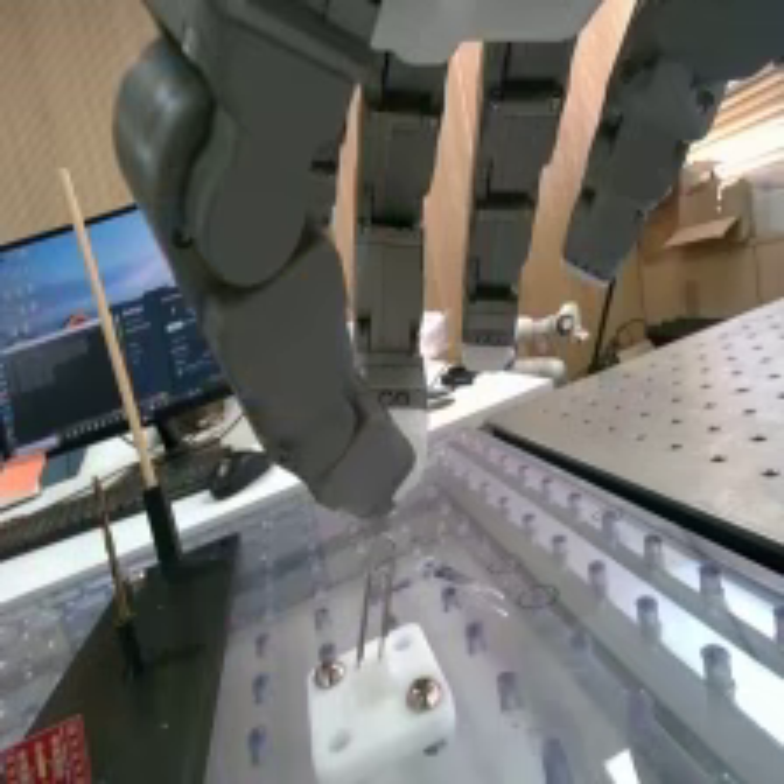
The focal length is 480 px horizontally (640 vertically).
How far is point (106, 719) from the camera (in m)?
0.166
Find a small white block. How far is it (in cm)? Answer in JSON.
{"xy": [362, 726], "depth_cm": 13.1}
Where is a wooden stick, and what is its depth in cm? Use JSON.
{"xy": [120, 372], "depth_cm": 25.9}
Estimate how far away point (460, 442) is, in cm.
34.7
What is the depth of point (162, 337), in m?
0.929
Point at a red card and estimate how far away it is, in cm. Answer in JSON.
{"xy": [54, 754], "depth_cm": 12.7}
